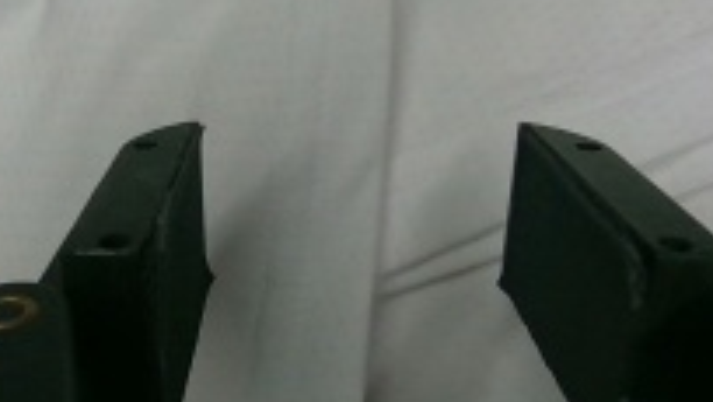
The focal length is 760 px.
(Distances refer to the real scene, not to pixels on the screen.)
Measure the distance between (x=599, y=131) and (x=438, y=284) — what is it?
3.7 centimetres

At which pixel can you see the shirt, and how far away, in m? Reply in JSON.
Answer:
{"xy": [256, 43], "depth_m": 0.131}

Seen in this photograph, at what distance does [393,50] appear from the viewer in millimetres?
130

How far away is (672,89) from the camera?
0.128m

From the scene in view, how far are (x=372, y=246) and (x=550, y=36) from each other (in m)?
0.047

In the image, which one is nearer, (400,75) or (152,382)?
(152,382)

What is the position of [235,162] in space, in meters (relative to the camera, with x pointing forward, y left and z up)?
(0.124, 0.020, 0.006)

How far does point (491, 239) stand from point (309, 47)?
0.045 m

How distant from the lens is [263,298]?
0.118 meters

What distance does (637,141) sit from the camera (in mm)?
125

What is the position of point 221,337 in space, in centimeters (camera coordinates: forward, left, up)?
(11.7, 2.1, -2.1)

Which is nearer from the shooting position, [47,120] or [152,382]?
[152,382]

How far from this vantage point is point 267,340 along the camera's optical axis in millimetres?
117

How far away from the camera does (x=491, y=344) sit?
117mm

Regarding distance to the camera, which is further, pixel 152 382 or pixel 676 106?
pixel 676 106

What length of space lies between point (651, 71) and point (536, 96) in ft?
0.064

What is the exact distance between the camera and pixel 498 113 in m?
0.127

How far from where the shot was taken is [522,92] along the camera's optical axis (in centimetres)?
12.8
